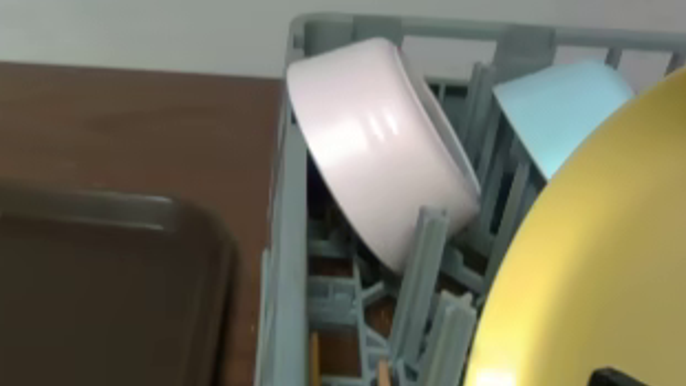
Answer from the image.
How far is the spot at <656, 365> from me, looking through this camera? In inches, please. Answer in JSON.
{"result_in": 9.3}
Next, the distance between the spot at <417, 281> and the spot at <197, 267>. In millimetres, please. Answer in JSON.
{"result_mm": 133}
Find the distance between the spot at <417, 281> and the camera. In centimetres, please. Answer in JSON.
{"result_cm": 30.3}
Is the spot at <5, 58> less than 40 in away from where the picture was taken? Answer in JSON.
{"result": true}
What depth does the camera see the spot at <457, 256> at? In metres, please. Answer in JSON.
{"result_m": 0.383}
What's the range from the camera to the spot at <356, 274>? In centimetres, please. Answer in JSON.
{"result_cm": 37.2}
